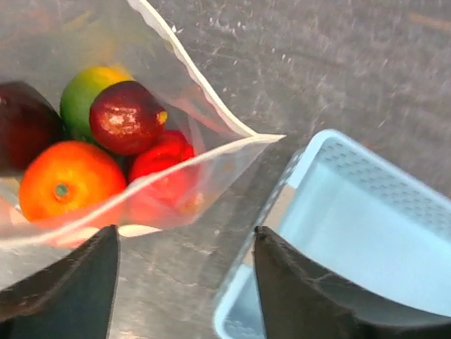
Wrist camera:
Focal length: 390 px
Operator: Once the photo is flipped left to right, which side of the frame holds the orange fruit near (74, 175), right or left?
Robot: right
Operator: Should a centred tool travel away from or towards the right side of the frame to grab the blue basket near (358, 216)?
Robot: towards
Operator: If the camera pans steadily, which direction, right or left, makes the red fruit near (128, 119) drop out of view soonest?
Robot: right
Operator: If a waterline drawn on the image rose steadily from its bottom edge, which of the orange fruit near (74, 175) or the red fruit near (128, 119) would it reach first?
Robot: the orange fruit
Operator: From the camera's own point of view, is the orange fruit near (74, 175) toward its left or right?
Robot: left
Operator: Which side of centre, left or right, is the only one the part of the blue basket near (358, 216) is absent from?
Robot: left
